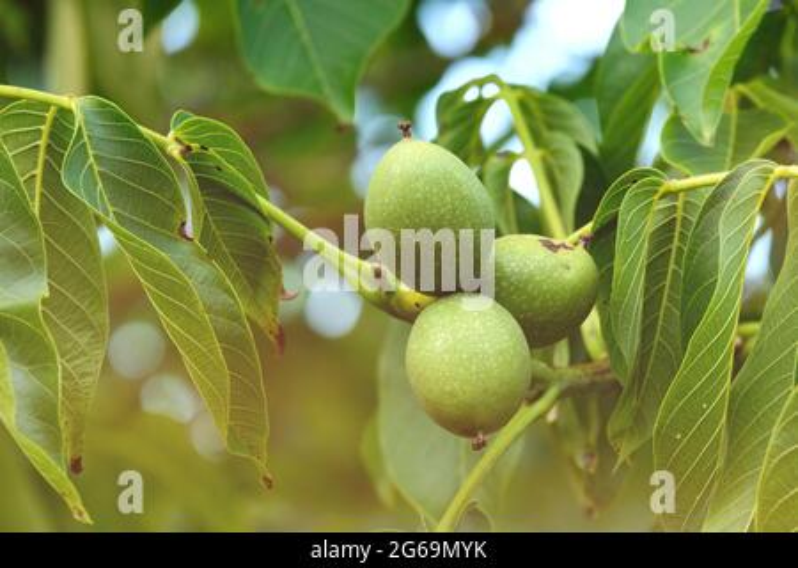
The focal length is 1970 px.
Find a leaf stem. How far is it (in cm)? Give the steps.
Location: (534, 164)
Opposite edges: (502, 82), (561, 236)
Size in pixels = √((561 - 502)² + (236 - 82)²) = 165 px
Physical size ≈ 6.0 cm
Depth = focal length · physical size / size in pixels = 1970 · 6.0 / 165 = 71.6 cm
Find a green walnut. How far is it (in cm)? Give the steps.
Location: (431, 208)
Opposite edges: (406, 139), (451, 291)
Size in pixels = √((451 - 406)² + (291 - 139)²) = 159 px
Physical size ≈ 4.9 cm
Depth = focal length · physical size / size in pixels = 1970 · 4.9 / 159 = 60.7 cm
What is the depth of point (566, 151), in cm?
74.6
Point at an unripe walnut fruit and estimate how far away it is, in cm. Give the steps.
Location: (469, 364)
Opposite edges: (453, 295), (485, 433)
Size in pixels = √((485 - 453)² + (433 - 295)²) = 142 px
Physical size ≈ 4.3 cm
Depth = focal length · physical size / size in pixels = 1970 · 4.3 / 142 = 59.7 cm
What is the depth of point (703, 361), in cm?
56.8
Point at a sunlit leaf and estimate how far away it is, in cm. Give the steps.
Location: (171, 268)
Opposite edges: (82, 98), (266, 474)
Size in pixels = √((266 - 82)² + (474 - 98)²) = 419 px
Physical size ≈ 12.8 cm
Depth = focal length · physical size / size in pixels = 1970 · 12.8 / 419 = 60.2 cm
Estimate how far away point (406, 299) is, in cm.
62.3
